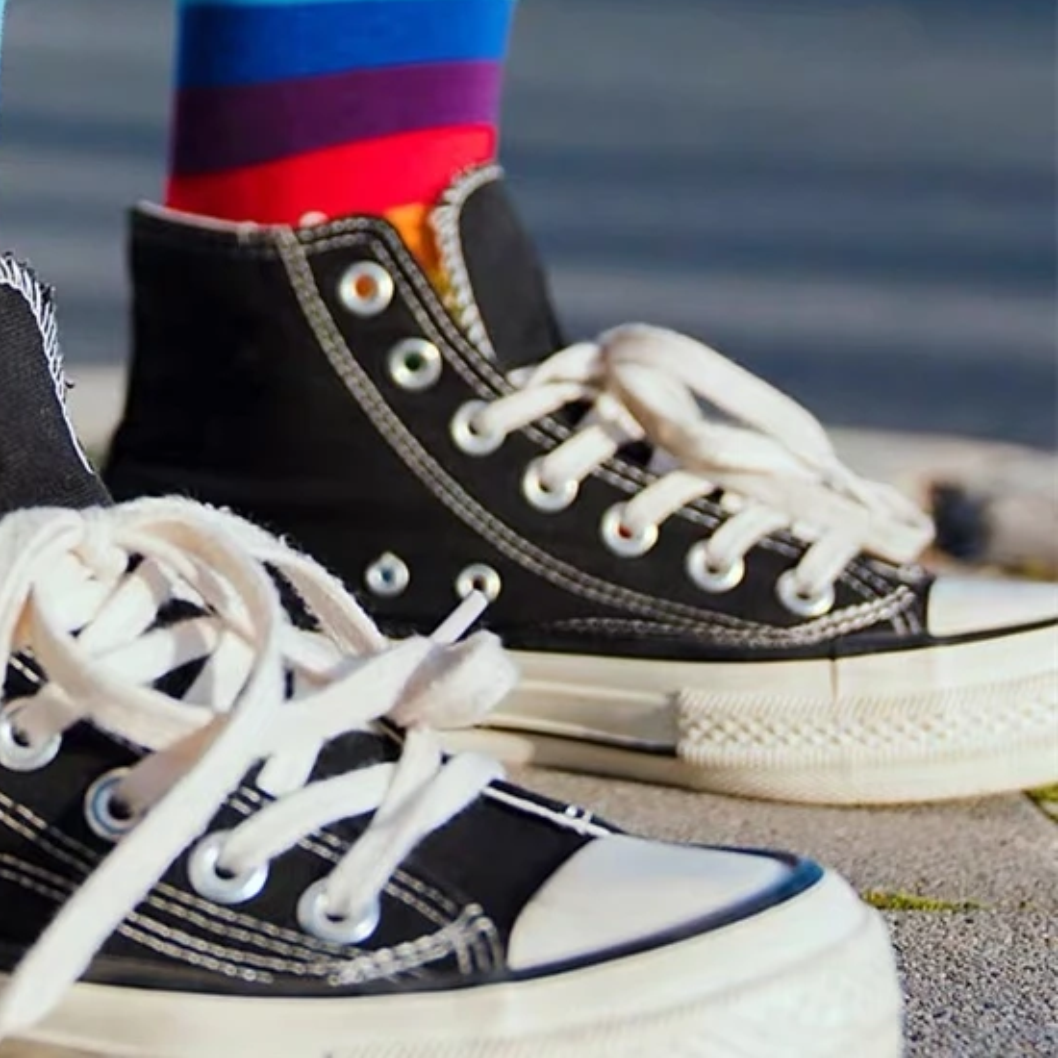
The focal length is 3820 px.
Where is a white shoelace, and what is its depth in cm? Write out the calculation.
Location: (705, 456)
Edges: (512, 376), (920, 553)
Apparent size = sqrt((920 - 512)**2 + (553 - 376)**2) = 445 px
Actual size ~ 10.1 cm
Distance from the camera = focal length * actual size / apparent size = 3820 * 10.1 / 445 = 86.7 cm
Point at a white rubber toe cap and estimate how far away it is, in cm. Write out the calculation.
Location: (631, 897)
Edges: (512, 930), (783, 862)
Apparent size = sqrt((783 - 512)**2 + (930 - 862)**2) = 279 px
Actual size ~ 4.9 cm
Distance from the camera = focal length * actual size / apparent size = 3820 * 4.9 / 279 = 67.1 cm
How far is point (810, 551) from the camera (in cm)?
86.3
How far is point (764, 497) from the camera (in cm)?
86.7
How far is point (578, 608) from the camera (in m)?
0.867
